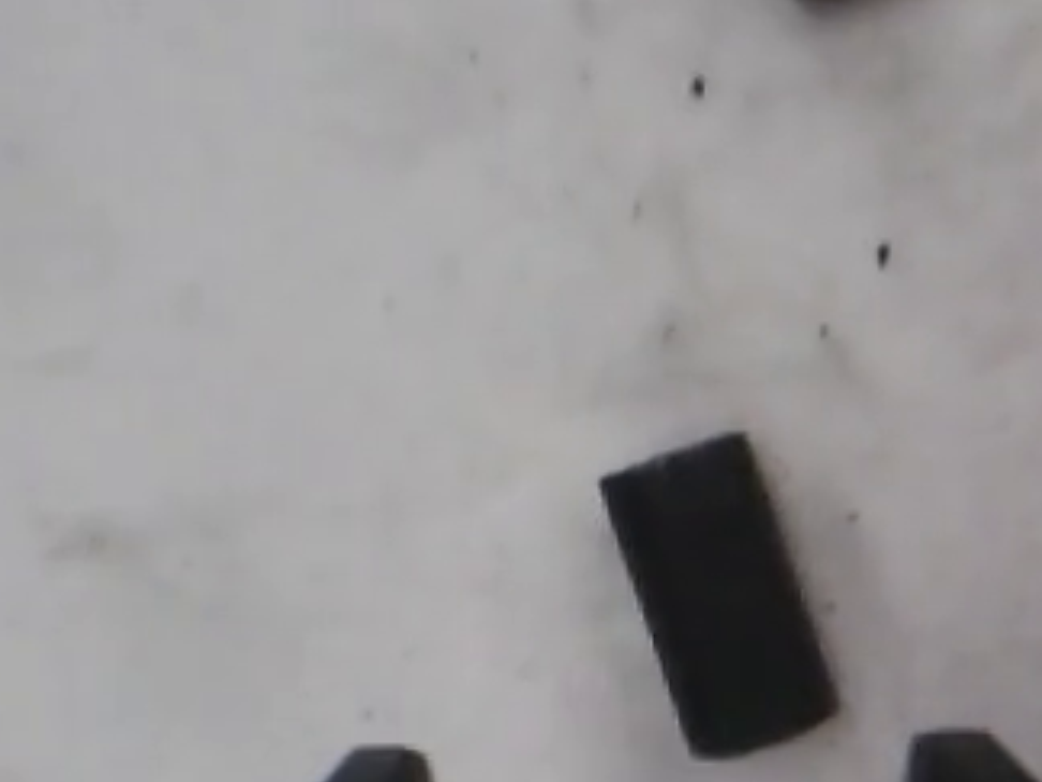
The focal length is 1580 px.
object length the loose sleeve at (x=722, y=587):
3.3 centimeters.
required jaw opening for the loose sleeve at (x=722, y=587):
1.7 centimeters.
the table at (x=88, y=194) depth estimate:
19.5 centimeters.
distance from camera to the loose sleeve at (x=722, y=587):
17.1 centimeters.
